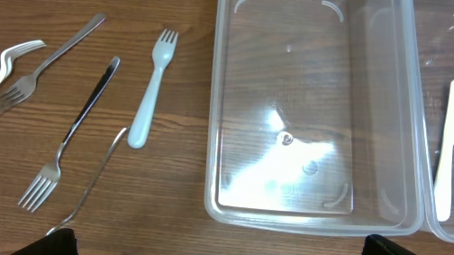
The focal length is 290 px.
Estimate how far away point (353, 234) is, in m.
0.239
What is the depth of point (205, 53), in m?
0.376
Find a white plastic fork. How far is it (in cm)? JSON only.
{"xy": [16, 50], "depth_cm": 35.9}
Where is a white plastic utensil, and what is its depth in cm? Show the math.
Pixel: (162, 53)
Edge pixels: (133, 147), (170, 30)
Size in the image = √((170 − 133)² + (147 − 30)²) = 123 px
Physical size ≈ 15.9 cm
Distance from the camera = focal length × physical size / size in the image = 290 × 15.9 / 123 = 37.5 cm
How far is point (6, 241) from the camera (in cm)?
31.6
